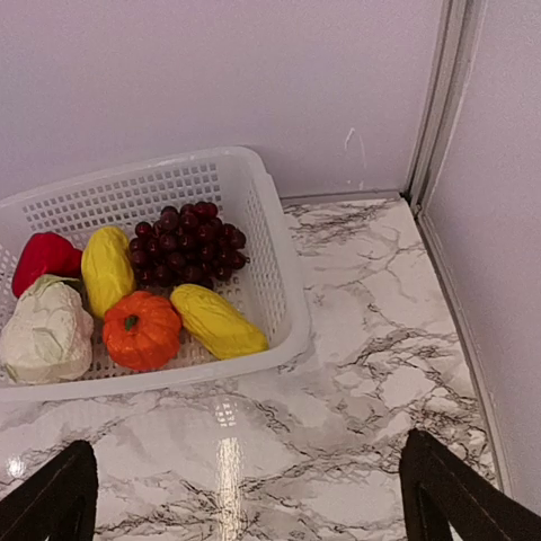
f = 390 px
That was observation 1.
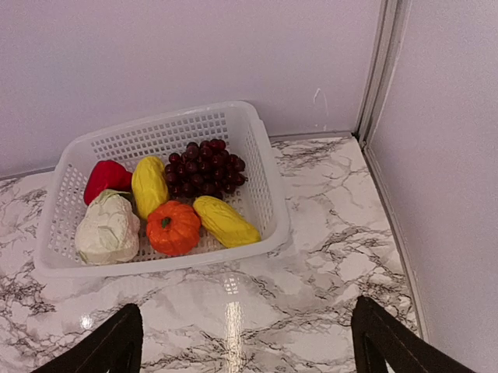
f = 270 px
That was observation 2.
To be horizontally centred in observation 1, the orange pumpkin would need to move right.
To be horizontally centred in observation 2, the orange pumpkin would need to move right.
